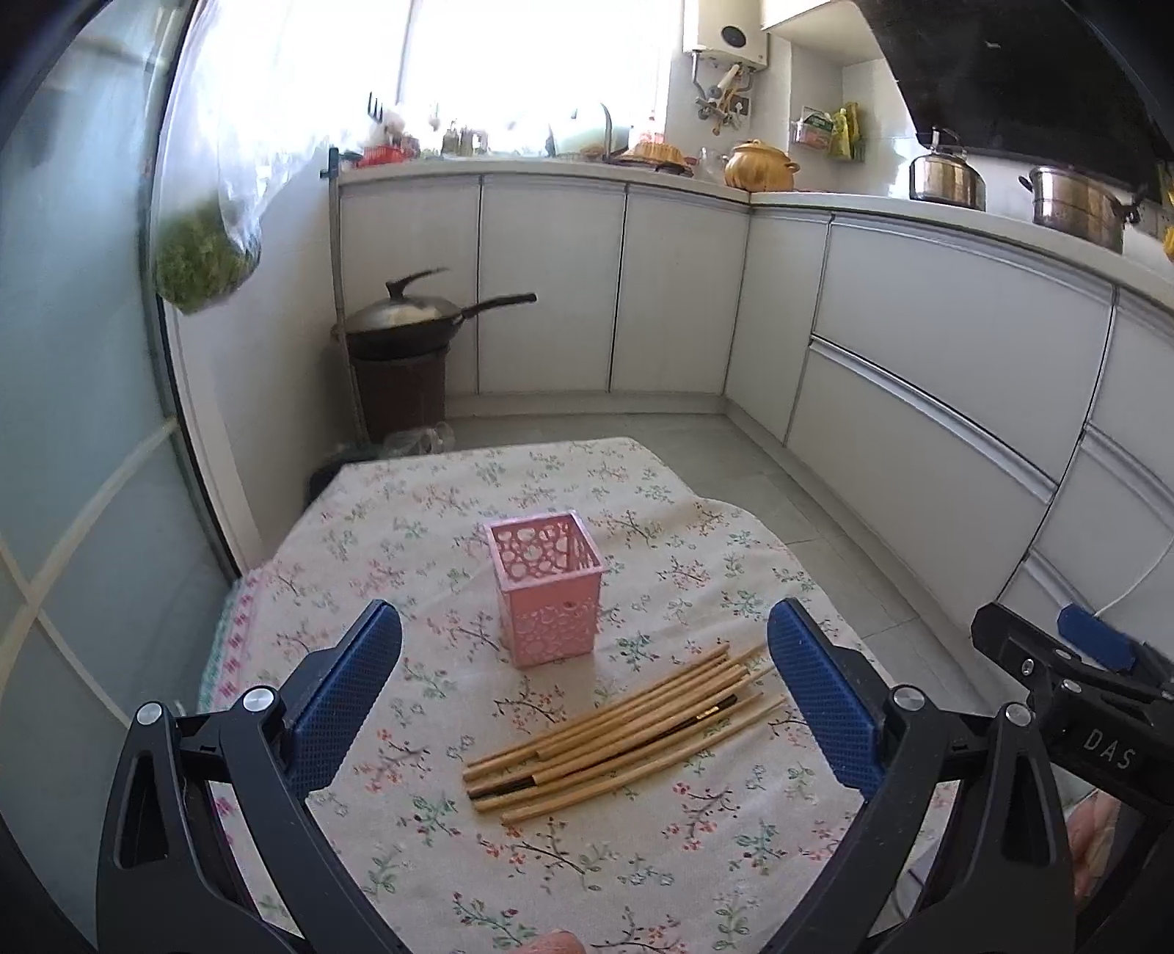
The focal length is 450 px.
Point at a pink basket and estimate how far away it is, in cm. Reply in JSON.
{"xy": [540, 617], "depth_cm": 31.7}
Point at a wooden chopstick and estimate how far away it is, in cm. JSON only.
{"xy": [556, 803], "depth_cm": 24.2}
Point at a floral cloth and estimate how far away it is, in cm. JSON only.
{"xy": [698, 856], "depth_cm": 20.9}
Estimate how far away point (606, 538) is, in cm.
48.8
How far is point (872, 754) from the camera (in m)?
0.058
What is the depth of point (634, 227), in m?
1.143
